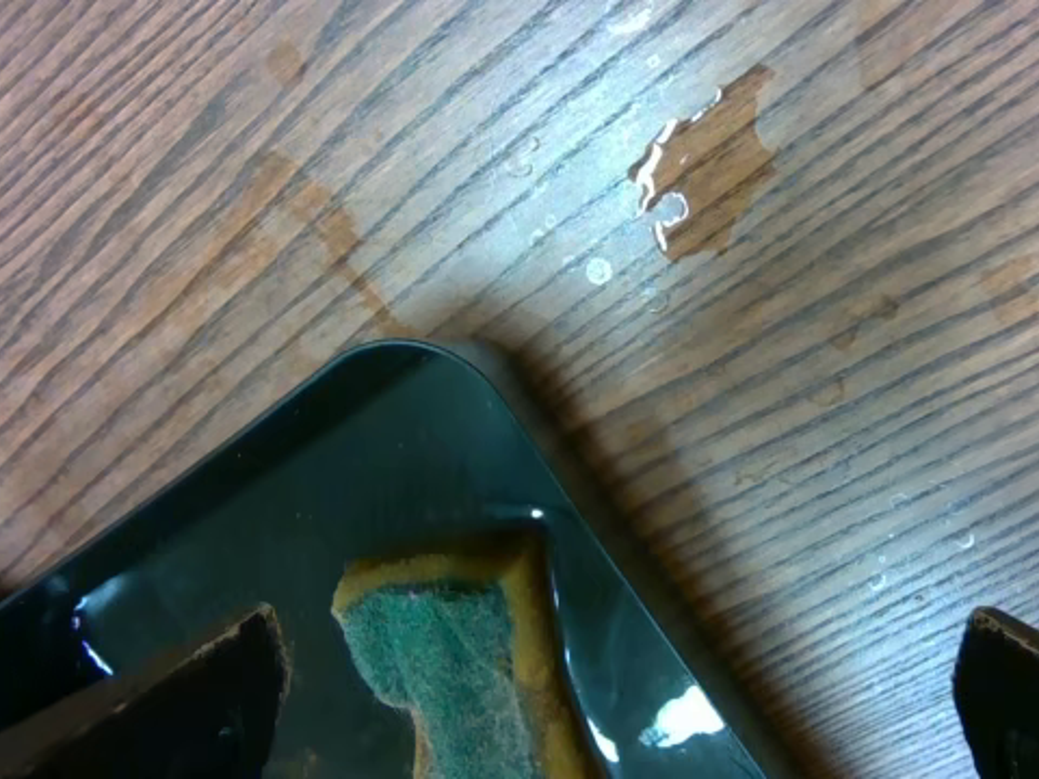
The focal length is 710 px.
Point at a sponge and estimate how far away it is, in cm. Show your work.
Location: (440, 663)
Opposite edges: (377, 697), (561, 648)
Size in the image = √((561 - 377)² + (697 - 648)²) = 190 px
Physical size ≈ 5.0 cm
Distance from the camera = focal length × physical size / size in the image = 710 × 5.0 / 190 = 18.7 cm
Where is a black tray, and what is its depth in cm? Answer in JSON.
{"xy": [169, 574], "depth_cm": 21.2}
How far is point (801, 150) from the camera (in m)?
0.164
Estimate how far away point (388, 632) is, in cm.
18.2
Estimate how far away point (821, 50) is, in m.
0.159
